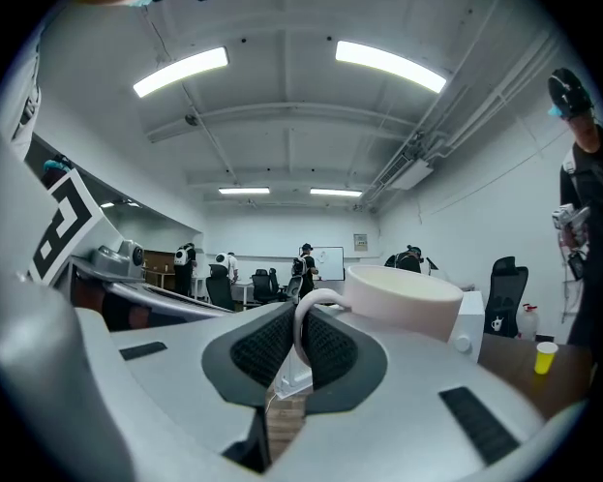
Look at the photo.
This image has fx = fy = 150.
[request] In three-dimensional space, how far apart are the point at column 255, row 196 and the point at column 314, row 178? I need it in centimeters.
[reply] ~189.0 centimeters
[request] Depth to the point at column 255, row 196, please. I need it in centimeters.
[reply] ~419.3 centimeters
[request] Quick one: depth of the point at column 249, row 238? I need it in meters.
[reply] ~4.366 meters
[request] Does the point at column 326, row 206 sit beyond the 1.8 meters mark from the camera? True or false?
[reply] True
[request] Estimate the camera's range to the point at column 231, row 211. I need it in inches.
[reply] ~176.7 inches
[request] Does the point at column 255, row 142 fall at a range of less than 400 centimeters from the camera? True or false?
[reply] True
